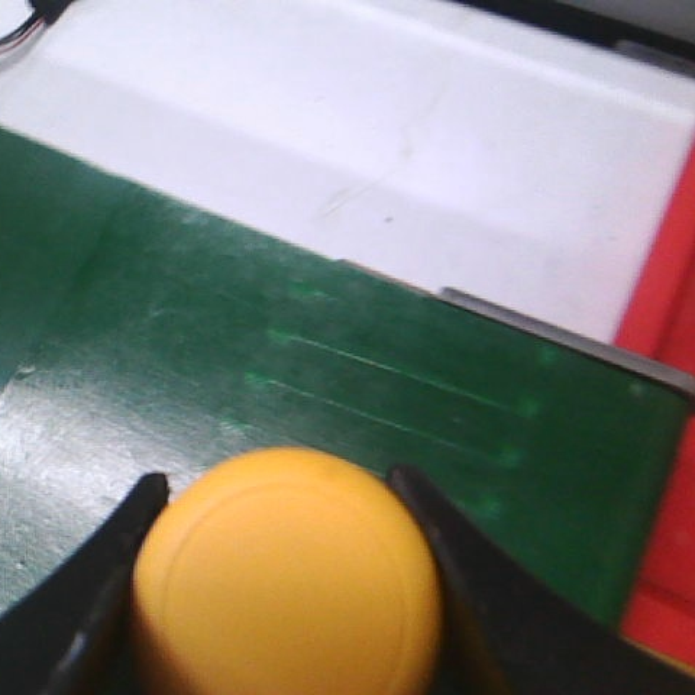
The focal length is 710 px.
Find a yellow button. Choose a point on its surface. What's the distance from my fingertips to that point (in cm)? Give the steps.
Where the fingertips would meet: pixel (293, 526), depth ≈ 11.7 cm
Yellow button: pixel (287, 575), depth ≈ 8.3 cm
Forward = object depth - fingertip depth = 8.3 - 11.7 = -3.4 cm
Right of the fingertips ≈ -0.2 cm
Down from the fingertips ≈ -0.3 cm
Total distance = sqrt(forward^2 + right^2 + down^2) = sqrt((-3.4)^2 + (-0.2)^2 + (-0.3)^2) = 3.4 cm
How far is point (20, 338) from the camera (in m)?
0.215
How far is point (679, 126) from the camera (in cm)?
30.8
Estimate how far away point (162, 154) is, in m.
0.319
